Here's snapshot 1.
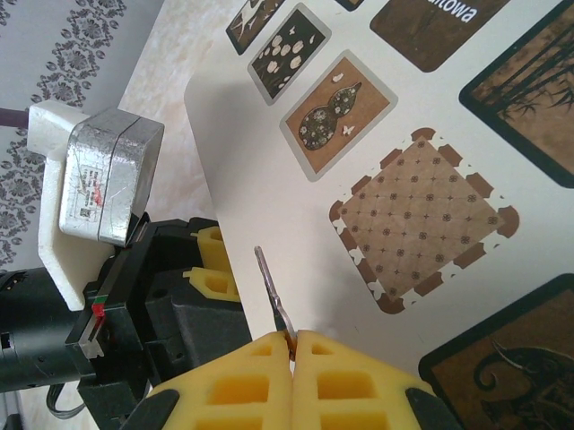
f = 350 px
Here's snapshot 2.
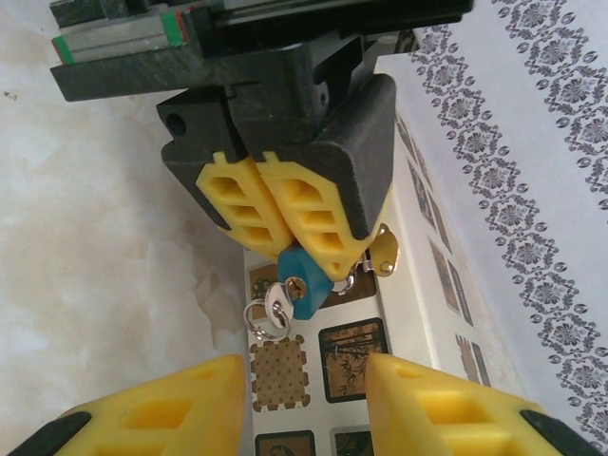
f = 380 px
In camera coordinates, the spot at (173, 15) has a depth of 73mm.
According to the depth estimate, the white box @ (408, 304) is 139mm from the camera.
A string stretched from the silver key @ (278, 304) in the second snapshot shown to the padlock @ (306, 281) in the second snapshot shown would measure 12mm.
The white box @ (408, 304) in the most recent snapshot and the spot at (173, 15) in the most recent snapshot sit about 116mm from each other.
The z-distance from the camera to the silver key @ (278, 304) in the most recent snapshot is 122mm.
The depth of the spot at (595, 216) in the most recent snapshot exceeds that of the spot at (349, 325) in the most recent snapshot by 329mm.
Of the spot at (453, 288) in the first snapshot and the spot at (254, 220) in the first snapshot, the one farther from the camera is the spot at (254, 220) in the first snapshot.
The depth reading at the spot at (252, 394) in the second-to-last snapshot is 72mm.
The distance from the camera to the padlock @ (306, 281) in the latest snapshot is 124mm.
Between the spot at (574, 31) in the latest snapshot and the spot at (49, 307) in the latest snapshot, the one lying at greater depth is the spot at (574, 31) in the latest snapshot.
